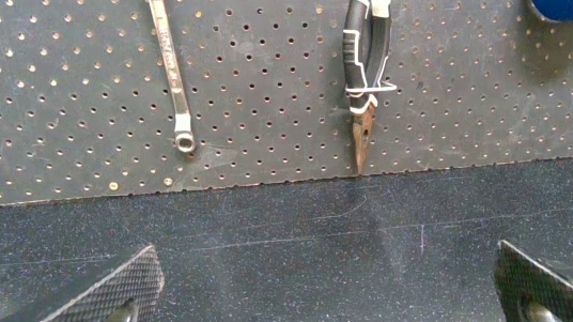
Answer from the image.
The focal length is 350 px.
Prompt: Which way should I jog the tool to line it up with the pegboard at (x=466, y=103), left or right?
[A] right
[B] left
Response: A

Prompt: What is the forward (approach-axis) distance from the jaw tips to the pegboard at (x=466, y=103)?
[A] 0.162 metres
[B] 0.274 metres
Response: B

